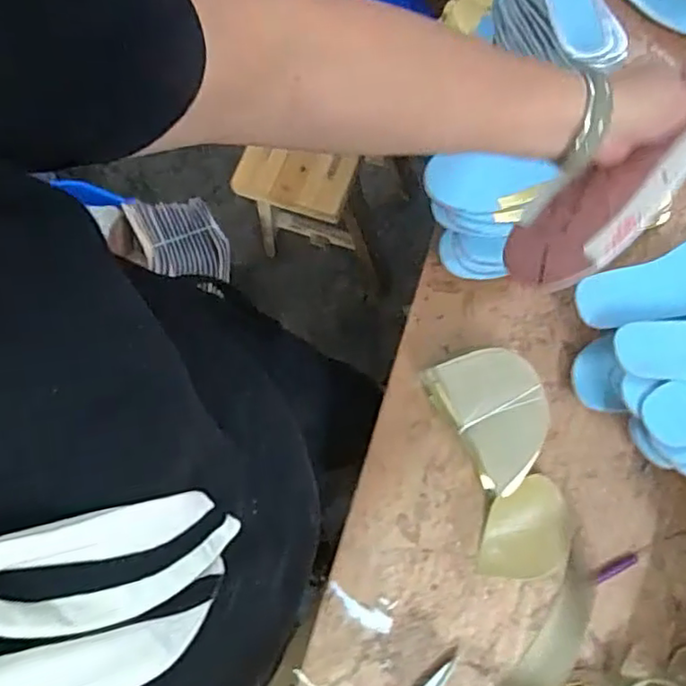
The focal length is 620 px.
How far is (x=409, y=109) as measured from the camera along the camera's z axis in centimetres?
37.2

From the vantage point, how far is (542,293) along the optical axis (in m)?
0.695

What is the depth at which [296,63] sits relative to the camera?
334mm

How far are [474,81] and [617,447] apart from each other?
1.502 feet

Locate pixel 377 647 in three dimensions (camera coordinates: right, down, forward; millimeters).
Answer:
(41, 302, 638)

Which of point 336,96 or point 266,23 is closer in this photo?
point 266,23

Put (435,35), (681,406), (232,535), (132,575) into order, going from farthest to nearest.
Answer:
(681,406), (435,35), (232,535), (132,575)

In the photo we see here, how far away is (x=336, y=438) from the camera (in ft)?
2.124

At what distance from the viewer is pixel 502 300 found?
0.701 m

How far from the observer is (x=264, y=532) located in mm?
358

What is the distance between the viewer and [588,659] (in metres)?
0.611

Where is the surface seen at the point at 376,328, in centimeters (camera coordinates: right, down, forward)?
(8.9, -3.7, 144.5)

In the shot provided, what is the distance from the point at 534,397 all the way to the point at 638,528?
7.35 inches

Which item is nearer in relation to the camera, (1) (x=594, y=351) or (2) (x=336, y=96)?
(2) (x=336, y=96)

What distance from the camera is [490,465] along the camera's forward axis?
611 mm

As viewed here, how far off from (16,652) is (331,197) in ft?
2.952

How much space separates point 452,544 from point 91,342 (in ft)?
1.714

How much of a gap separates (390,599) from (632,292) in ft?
1.354

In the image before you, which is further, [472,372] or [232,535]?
[472,372]

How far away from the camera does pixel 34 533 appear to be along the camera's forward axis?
0.634ft

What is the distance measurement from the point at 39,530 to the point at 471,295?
57.3cm

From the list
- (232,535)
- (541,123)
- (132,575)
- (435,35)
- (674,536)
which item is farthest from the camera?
(674,536)

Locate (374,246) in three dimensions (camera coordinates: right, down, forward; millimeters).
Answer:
(86, -233, 1459)
